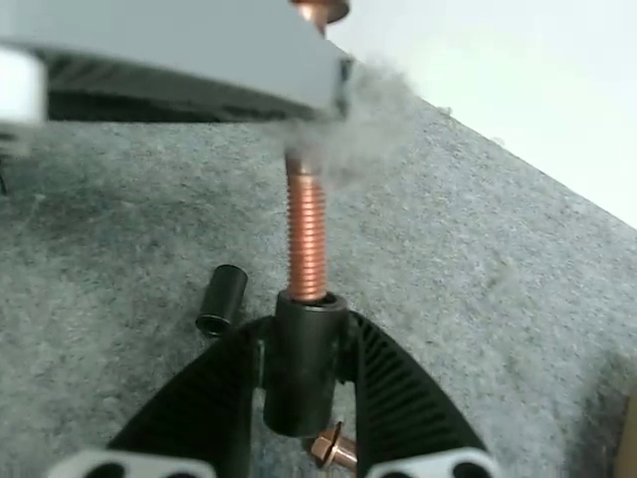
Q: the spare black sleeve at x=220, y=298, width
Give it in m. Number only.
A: 0.018
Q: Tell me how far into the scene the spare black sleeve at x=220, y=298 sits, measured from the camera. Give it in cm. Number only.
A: 21.1
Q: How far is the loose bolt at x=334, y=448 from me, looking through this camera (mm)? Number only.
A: 176
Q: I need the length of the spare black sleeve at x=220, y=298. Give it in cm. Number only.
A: 3.7
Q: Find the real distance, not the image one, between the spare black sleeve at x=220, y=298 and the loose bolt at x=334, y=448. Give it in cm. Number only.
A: 8.4
